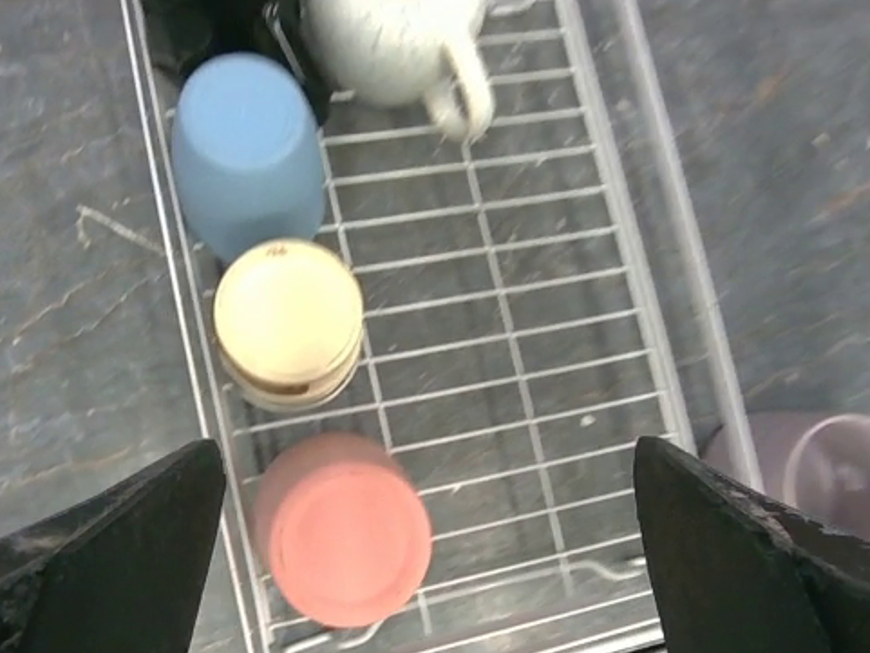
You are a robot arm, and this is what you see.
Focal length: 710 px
Looking at the image, how far left or right of the fingertips is the mauve mug at (x=845, y=469)?
The lateral offset of the mauve mug at (x=845, y=469) from the gripper fingertips is 26.4 centimeters to the right.
How far are the tips of the gripper jaws from the dish rack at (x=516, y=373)?
Measured from the fingertips, the dish rack is 31.4 centimeters away.
How far does the hand need to go straight ahead to be even with the mauve mug at (x=845, y=469)?
Along the gripper's pointing direction, the mauve mug at (x=845, y=469) lies ahead of the fingertips by 15.0 centimeters.
